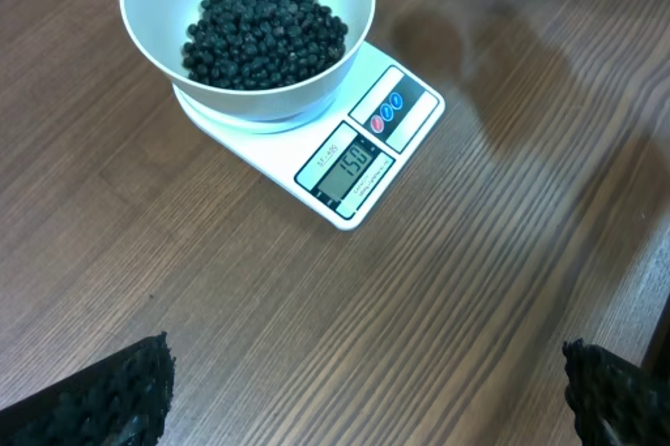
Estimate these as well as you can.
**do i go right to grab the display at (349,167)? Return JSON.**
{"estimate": false}

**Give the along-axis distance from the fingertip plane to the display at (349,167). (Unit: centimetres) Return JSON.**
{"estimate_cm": 25.1}

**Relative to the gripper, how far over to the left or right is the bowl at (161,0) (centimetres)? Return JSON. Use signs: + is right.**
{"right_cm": -15.8}

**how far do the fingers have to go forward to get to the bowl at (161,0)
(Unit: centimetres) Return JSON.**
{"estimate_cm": 27.1}

